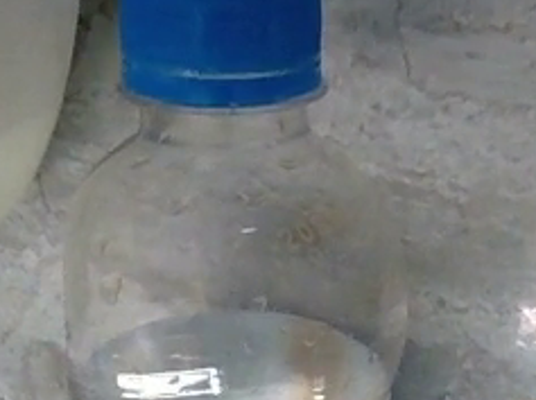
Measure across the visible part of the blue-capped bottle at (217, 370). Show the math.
Real size ≈ 5.5 cm
Endpoints: (71, 370), (394, 370)
Size in pixels = 394 − 71 = 323 px
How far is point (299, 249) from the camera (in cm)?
13.7
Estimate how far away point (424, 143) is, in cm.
15.7
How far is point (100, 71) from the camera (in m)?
0.198
